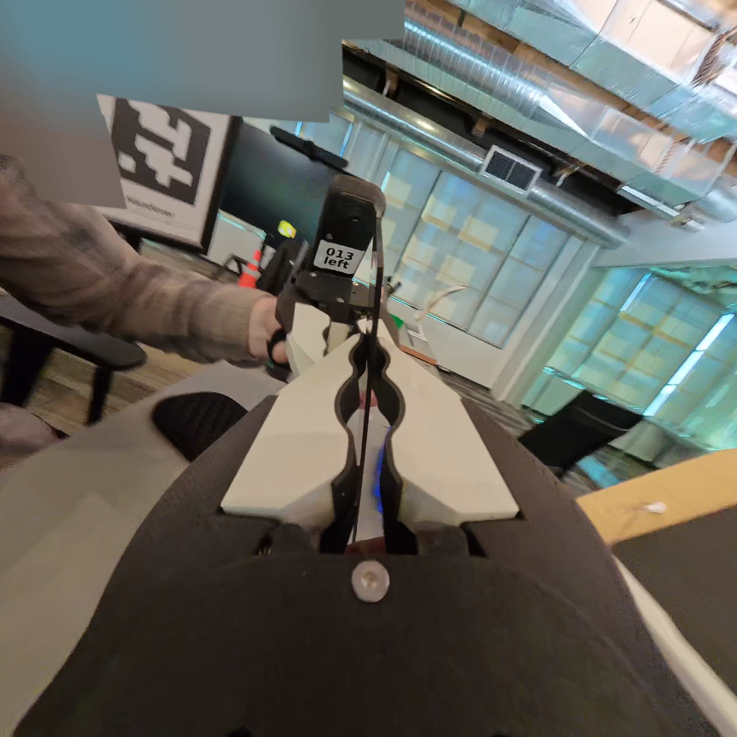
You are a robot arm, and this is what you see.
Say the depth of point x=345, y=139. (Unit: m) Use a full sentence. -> The camera is separated from point x=345, y=139 by 4.490 metres.
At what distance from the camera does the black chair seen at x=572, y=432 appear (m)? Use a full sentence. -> The camera is separated from the black chair seen at x=572, y=432 by 1.135 metres.
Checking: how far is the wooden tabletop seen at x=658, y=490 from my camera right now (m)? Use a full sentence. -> The picture puts the wooden tabletop seen at x=658, y=490 at a depth of 0.306 metres.
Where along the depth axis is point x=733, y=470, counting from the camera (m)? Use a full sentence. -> The distance between the lens and point x=733, y=470 is 0.297 metres.
